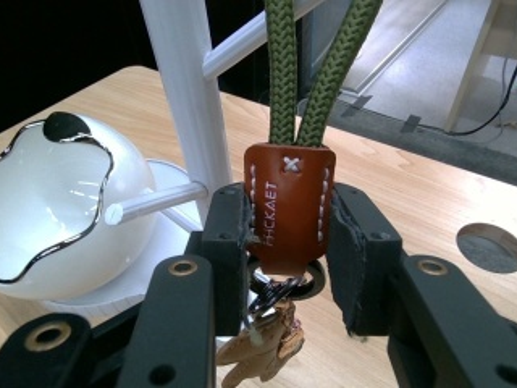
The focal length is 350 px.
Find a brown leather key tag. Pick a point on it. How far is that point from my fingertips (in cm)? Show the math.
Where the fingertips would meet: pixel (285, 220), depth ≈ 11.2 cm
Brown leather key tag: pixel (288, 170), depth ≈ 9.0 cm
Forward = object depth − fingertip depth = 9.0 − 11.2 = -2.2 cm
Right of the fingertips ≈ -0.1 cm
Down from the fingertips ≈ -1.4 cm
Distance = √(forward² + right² + down²) = √((-2.2)² + (-0.1)² + (-1.4)²) = 2.6 cm
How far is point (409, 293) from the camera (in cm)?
6.7
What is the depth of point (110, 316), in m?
0.263
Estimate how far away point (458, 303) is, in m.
0.061
